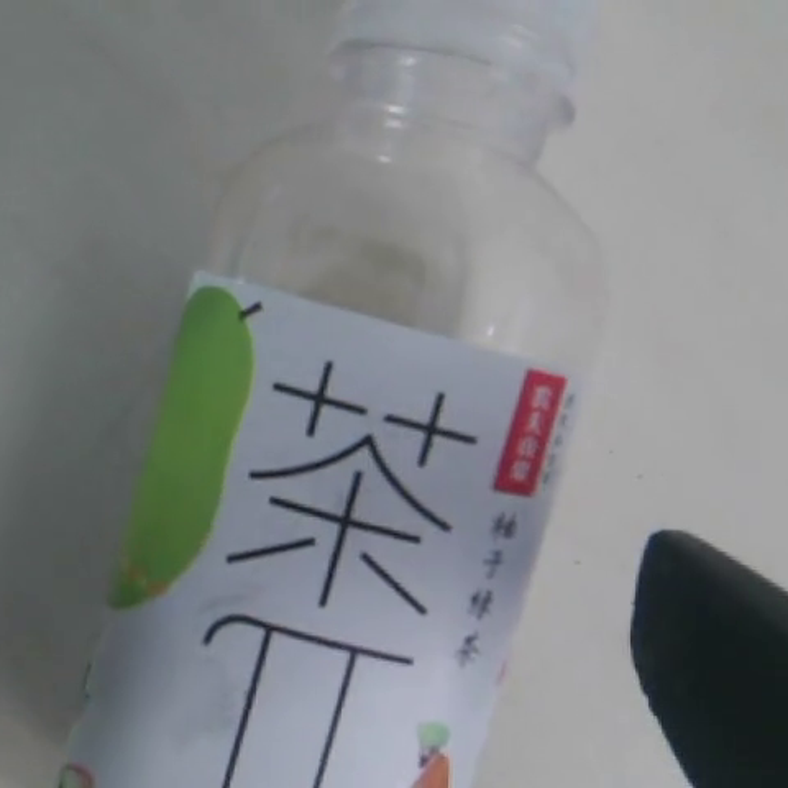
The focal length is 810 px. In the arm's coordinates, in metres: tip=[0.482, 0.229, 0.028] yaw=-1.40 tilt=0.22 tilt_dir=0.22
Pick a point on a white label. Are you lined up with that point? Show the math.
White label: at (332, 655)
Where the gripper would land: (309, 578)
Offset right in the image ≈ 0.003 m
Offset up in the image ≈ -0.005 m
Image right, in the arm's axes = (cos(yaw), sin(yaw)) = (cos(-1.40), sin(-1.40)) = (0.170, -0.985)
Image up, in the arm's axes = (-sin(yaw), cos(yaw)) = (0.985, 0.170)
Move = offset right * image right + offset up * image up = 0.003 * (0.170, -0.985) + (-0.005) * (0.985, 0.170) = (-0.004, -0.004) m
New position = tip + move = (0.482, 0.229) + (-0.004, -0.004) = (0.478, 0.225) m
Distance to move = sqrt((-0.004)^2 + (-0.004)^2) = 0.006 m
Lined up (within 0.02 m)? 0.006 < 0.02, so yes
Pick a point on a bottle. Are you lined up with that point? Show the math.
Bottle: at (404, 279)
Where the gripper would land: (309, 578)
Offset right in the image ≈ 0.012 m
Offset up in the image ≈ 0.045 m
Image right, in the arm's axes = (cos(yaw), sin(yaw)) = (cos(-1.40), sin(-1.40)) = (0.170, -0.985)
Image up, in the arm's axes = (-sin(yaw), cos(yaw)) = (0.985, 0.170)
Move = offset right * image right + offset up * image up = 0.012 * (0.170, -0.985) + 0.045 * (0.985, 0.170) = (0.046, -0.004) m
New position = tip + move = (0.482, 0.229) + (0.046, -0.004) = (0.528, 0.225) m
Distance to move = sqrt(0.046^2 + (-0.004)^2) = 0.046 m
Lined up (within 0.02 m)? 0.046 >= 0.02, so no
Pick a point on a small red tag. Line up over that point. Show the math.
Small red tag: at (540, 429)
Where the gripper would land: (309, 578)
Offset right in the image ≈ 0.030 m
Offset up in the image ≈ 0.025 m
Image right, in the arm's axes = (cos(yaw), sin(yaw)) = (cos(-1.40), sin(-1.40)) = (0.170, -0.985)
Image up, in the arm's axes = (-sin(yaw), cos(yaw)) = (0.985, 0.170)
Move = offset right * image right + offset up * image up = 0.030 * (0.170, -0.985) + 0.025 * (0.985, 0.170) = (0.030, -0.025) m
New position = tip + move = (0.482, 0.229) + (0.030, -0.025) = (0.512, 0.204) m
Distance to move = sqrt(0.030^2 + (-0.025)^2) = 0.039 m
Lined up before moving (within 0.02 m)? 0.039 >= 0.02, so no
